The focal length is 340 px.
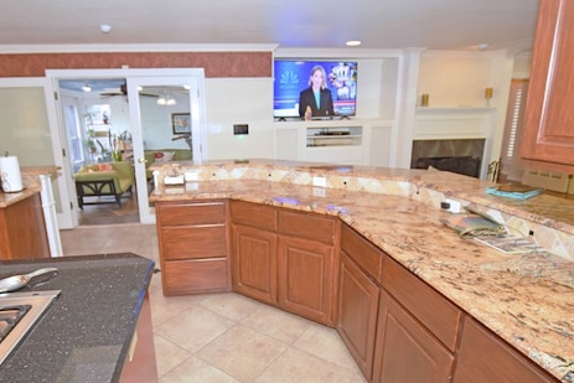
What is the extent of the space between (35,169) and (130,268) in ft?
8.36

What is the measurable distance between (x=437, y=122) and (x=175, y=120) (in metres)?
4.16

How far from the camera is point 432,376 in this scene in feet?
4.24

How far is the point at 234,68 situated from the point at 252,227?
2.97 meters

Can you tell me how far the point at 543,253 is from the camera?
154cm

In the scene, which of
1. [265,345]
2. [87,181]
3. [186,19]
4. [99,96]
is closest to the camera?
[265,345]

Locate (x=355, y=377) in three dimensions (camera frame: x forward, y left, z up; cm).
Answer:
(192, -37, -105)

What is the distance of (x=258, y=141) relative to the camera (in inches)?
195

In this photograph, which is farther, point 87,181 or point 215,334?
point 87,181

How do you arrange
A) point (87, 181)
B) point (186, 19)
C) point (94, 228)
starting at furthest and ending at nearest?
point (87, 181)
point (94, 228)
point (186, 19)

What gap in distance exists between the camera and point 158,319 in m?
2.35

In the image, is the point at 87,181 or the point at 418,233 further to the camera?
the point at 87,181

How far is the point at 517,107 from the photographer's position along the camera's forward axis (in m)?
6.74

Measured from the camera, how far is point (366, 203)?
2.27 meters

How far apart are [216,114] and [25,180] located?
8.33ft

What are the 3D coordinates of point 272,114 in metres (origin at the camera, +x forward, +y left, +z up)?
(4.94, 0.25, 1.11)

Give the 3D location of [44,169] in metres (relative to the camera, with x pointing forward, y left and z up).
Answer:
(2.87, 2.26, 0.21)

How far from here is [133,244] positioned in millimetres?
3888

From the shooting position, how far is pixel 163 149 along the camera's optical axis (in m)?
5.03

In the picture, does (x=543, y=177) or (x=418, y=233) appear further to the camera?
(x=543, y=177)

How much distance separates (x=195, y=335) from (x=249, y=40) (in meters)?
3.63

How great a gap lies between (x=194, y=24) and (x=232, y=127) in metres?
1.54

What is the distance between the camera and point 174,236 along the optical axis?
2557mm
